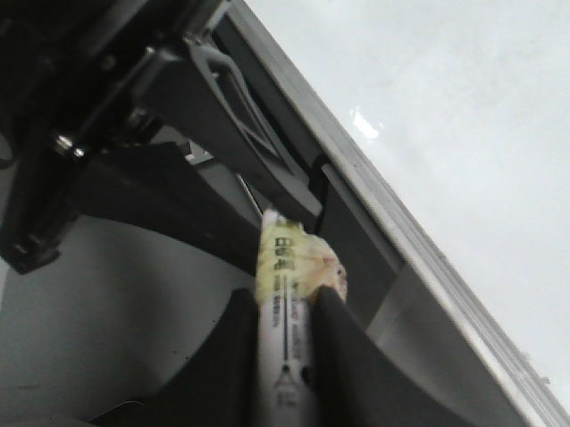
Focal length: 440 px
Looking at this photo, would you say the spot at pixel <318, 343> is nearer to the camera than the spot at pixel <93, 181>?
yep
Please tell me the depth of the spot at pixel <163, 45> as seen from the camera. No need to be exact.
14 centimeters
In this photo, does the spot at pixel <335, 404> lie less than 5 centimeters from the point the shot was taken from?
nope
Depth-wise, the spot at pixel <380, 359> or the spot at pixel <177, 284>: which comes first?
the spot at pixel <380, 359>
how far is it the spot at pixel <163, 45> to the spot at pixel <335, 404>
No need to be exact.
12 centimeters
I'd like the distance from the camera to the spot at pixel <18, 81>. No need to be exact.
14 centimeters
